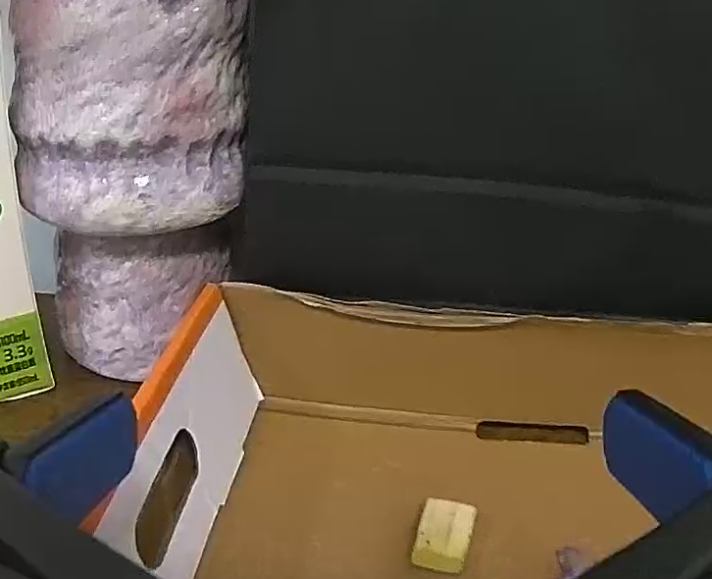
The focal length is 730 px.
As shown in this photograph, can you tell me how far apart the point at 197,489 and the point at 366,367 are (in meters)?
0.109

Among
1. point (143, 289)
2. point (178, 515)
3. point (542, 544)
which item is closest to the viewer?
point (178, 515)

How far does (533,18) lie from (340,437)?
21.8cm

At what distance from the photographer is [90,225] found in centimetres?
32.9

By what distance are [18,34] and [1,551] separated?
11.68 inches

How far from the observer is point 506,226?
13.28 inches

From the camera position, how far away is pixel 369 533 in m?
0.306

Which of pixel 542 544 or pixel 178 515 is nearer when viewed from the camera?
pixel 178 515

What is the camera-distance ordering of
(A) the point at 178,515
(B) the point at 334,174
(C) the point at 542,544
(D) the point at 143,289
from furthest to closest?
(D) the point at 143,289
(B) the point at 334,174
(C) the point at 542,544
(A) the point at 178,515

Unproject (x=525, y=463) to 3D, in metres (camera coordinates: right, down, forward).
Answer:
(0.082, 0.087, 0.347)

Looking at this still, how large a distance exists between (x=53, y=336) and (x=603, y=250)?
0.318 m

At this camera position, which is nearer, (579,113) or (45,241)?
(579,113)

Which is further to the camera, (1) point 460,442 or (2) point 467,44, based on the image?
(1) point 460,442

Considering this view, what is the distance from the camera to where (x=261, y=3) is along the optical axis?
305 mm

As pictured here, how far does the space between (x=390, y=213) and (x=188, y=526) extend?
16.7cm

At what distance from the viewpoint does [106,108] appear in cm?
30.6

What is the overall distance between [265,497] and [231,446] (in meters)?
0.029

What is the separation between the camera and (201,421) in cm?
30.5

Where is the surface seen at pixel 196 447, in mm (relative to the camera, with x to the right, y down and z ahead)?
(-66, 67, 296)

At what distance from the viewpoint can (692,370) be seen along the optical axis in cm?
34.2

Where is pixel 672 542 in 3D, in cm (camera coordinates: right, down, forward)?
(3.5, 2.9, 7.3)

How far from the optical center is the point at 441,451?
35.4cm

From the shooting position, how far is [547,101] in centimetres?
31.2
